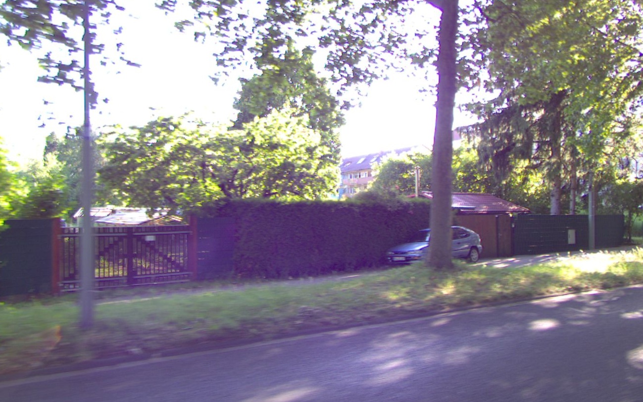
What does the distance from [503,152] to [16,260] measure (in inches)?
1015

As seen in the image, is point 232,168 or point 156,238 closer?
point 156,238

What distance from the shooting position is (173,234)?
1401 centimetres

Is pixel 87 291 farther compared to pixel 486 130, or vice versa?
pixel 486 130

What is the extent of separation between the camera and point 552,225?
2537 cm

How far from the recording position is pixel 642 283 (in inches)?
393

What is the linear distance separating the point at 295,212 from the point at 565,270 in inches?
319

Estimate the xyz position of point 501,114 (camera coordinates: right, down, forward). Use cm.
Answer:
(976, -458, 2822)

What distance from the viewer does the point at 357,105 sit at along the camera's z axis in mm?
13922

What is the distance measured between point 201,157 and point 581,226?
67.0 ft

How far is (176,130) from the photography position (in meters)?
16.5

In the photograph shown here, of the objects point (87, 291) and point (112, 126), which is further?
point (112, 126)

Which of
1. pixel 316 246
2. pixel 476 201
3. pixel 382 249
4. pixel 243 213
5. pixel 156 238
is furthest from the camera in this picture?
pixel 476 201

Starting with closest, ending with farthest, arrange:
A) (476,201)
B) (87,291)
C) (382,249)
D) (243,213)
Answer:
(87,291) < (243,213) < (382,249) < (476,201)

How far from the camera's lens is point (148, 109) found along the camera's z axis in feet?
53.9

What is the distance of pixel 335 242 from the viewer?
1728 cm

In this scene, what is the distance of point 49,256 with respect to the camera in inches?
469

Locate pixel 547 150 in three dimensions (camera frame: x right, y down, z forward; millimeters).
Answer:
(12552, -2751, 29167)

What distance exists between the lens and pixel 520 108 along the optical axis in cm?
2905

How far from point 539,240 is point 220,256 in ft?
55.3

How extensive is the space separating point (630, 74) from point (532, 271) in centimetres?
1094

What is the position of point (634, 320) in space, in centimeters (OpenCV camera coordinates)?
(399, 148, 677)

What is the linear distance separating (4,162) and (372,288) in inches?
416
